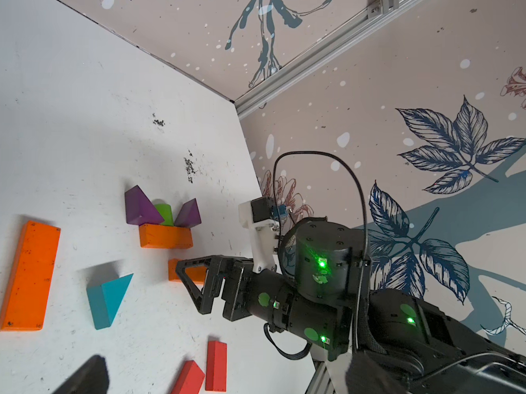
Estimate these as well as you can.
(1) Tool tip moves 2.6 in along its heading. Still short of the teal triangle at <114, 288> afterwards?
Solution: yep
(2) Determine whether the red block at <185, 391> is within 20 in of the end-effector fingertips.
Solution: yep
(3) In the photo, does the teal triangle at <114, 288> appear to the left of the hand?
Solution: yep
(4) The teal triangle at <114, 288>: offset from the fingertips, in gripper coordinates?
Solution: left 4.6 in; down 3.9 in; forward 6.0 in
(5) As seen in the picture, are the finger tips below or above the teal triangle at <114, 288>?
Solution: below
